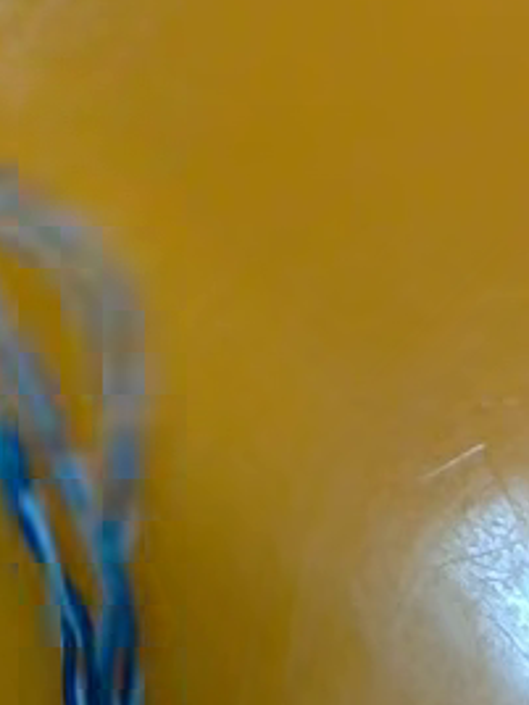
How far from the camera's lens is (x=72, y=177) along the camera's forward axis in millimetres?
94

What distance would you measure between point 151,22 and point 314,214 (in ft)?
0.07

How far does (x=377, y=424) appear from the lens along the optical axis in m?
0.10

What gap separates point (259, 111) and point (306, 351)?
23mm

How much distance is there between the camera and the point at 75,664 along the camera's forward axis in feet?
0.32

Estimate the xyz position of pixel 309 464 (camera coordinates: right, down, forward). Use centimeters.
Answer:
(0.4, 1.1, 10.1)

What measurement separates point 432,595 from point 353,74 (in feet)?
0.17

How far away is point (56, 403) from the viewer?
0.10 meters

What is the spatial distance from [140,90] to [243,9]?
1.2 cm

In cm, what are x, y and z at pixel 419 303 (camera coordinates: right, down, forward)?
(1.4, -0.5, 10.2)

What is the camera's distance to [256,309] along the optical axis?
0.10 meters

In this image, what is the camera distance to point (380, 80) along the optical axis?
9.9cm

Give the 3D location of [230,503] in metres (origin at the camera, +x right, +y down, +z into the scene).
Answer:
(-0.003, 0.014, 0.100)

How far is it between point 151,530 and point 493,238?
4.3cm

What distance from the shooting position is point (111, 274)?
9.6 centimetres

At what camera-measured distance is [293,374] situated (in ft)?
0.33

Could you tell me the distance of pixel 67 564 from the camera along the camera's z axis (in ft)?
0.32

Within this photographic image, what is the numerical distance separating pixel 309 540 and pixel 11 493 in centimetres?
2.9
